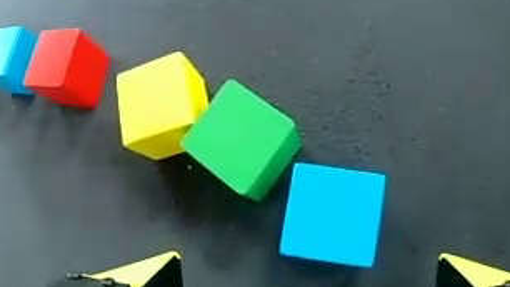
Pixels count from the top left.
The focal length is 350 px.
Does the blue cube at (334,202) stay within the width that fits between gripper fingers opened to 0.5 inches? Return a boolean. False
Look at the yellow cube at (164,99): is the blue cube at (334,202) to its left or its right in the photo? Right.
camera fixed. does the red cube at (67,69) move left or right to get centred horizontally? Right.
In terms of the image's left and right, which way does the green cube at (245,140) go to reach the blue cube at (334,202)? Right.
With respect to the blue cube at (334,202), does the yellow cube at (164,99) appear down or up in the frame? Up.
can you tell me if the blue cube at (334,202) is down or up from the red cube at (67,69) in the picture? Down.
